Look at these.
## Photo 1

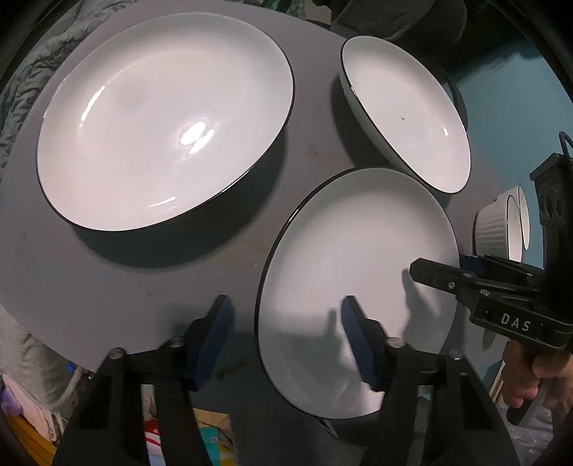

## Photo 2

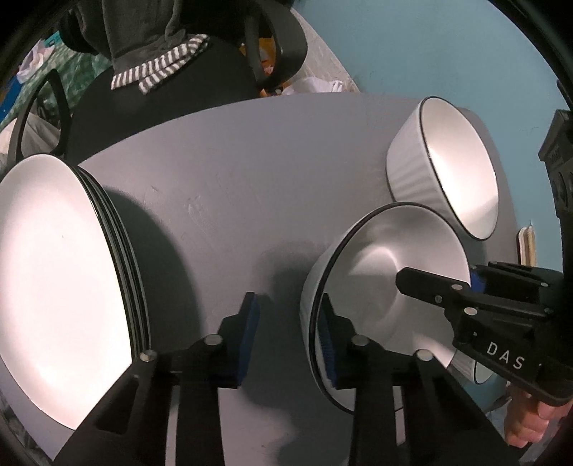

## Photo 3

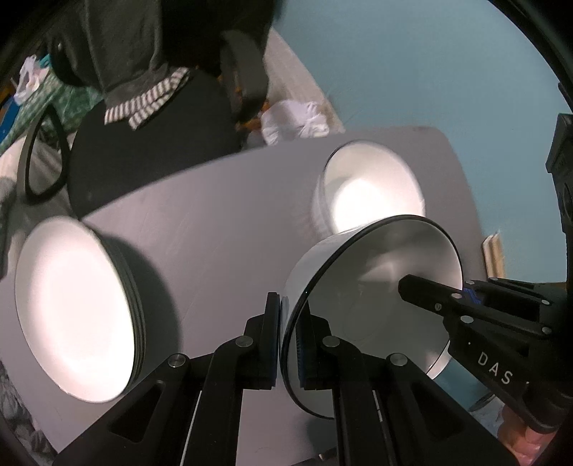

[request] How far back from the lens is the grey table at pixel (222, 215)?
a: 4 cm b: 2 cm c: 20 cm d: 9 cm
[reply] c
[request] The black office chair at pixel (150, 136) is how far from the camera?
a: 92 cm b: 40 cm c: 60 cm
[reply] b
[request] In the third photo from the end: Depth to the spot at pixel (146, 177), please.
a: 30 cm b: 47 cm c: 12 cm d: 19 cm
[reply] c
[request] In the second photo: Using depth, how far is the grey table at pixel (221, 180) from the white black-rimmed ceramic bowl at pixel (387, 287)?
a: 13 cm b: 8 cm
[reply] a
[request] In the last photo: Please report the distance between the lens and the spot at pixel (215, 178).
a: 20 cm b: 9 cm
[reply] a
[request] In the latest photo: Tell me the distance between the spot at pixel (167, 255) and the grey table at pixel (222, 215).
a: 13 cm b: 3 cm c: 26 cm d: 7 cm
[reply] d
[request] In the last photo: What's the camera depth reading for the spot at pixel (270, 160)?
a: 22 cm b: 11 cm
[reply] a
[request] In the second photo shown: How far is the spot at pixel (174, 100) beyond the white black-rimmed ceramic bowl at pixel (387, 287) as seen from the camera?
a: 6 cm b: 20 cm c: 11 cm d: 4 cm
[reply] b
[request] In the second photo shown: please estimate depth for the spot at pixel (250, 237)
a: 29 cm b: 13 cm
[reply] b
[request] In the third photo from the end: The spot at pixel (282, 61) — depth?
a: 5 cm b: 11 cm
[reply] b
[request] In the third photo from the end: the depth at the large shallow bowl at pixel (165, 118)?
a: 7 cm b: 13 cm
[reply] b
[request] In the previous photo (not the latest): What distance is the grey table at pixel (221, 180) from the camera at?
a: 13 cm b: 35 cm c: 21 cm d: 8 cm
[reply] a
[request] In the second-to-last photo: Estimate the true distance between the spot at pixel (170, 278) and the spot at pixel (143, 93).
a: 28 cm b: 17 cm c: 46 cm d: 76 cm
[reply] c
